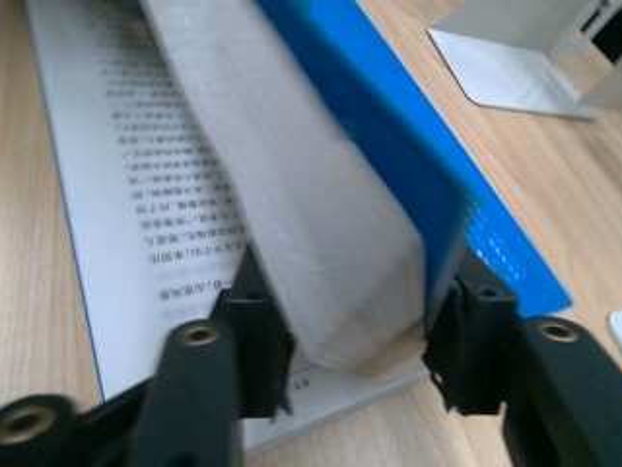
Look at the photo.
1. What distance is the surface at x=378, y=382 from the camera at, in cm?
about 15.1 cm
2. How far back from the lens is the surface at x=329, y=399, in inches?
about 5.6 in
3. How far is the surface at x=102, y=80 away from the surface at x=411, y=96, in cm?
about 17.4 cm
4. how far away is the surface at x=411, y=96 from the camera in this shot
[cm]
about 26.4 cm
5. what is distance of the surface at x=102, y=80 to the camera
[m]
about 0.184 m
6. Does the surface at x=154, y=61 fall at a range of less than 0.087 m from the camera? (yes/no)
no
